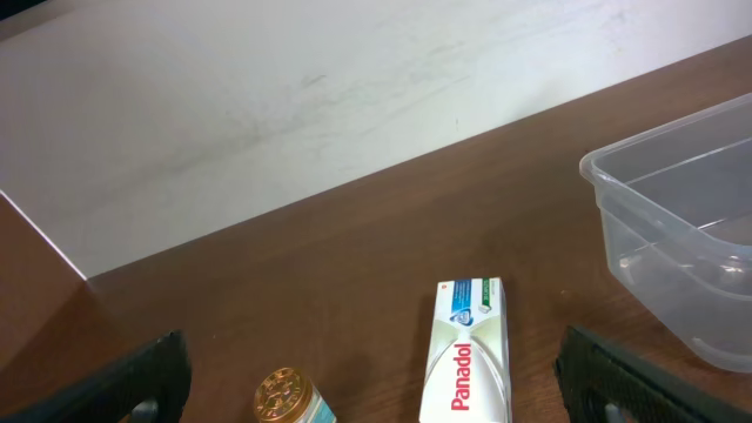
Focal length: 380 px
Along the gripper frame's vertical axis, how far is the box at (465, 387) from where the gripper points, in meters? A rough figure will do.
0.13 down
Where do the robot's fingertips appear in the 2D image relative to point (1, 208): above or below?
below
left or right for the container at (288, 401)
left
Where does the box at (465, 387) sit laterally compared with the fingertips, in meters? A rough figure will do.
0.06 to the right
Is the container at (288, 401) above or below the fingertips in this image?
below
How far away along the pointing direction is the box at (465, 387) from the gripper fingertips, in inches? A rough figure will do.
4
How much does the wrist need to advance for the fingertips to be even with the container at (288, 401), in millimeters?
84
